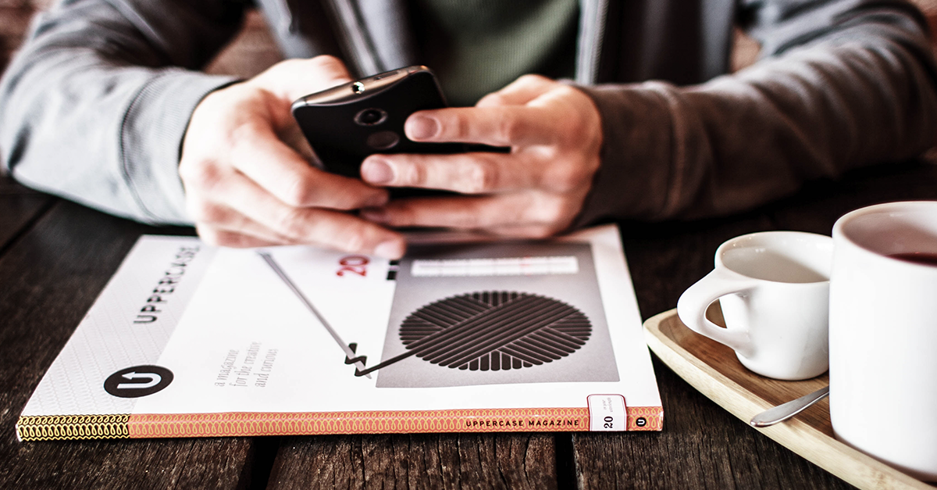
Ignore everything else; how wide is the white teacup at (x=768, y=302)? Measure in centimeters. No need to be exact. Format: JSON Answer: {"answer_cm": 6}
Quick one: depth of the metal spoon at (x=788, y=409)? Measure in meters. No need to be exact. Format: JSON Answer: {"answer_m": 0.28}
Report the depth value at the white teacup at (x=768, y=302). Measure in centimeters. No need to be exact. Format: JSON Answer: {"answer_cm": 28}
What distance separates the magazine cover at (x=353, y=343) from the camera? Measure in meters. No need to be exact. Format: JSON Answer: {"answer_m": 0.34}
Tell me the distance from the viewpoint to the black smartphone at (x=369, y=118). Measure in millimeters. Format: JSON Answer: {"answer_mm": 366}
